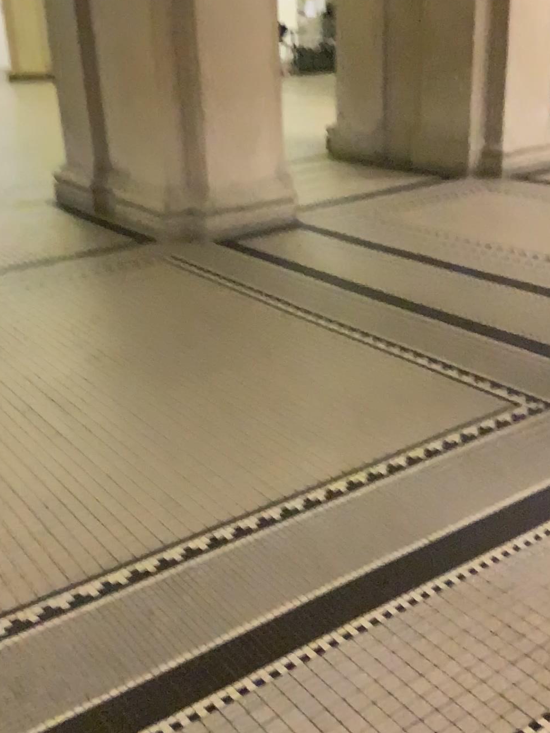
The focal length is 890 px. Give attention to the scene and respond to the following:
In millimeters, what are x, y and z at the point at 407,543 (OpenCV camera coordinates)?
(349, 464, 2336)

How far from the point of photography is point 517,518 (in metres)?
2.42

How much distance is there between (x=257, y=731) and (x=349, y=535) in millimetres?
733

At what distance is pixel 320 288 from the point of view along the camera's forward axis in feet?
14.4

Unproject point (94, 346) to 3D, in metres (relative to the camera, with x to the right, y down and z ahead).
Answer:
(-0.78, -0.08, 3.79)

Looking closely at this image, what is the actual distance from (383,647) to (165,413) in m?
1.40

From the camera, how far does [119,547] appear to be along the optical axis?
2370 millimetres

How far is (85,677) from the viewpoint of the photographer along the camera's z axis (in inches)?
75.3

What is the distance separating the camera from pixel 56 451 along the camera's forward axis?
290cm

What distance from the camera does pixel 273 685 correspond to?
187 cm

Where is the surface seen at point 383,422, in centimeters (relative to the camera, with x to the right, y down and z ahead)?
(36, 19, 299)

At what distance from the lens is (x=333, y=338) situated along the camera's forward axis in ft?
12.3

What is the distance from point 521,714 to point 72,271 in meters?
3.62

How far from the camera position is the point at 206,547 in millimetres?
2364

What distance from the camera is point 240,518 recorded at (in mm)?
2490

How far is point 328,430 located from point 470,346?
36.7 inches
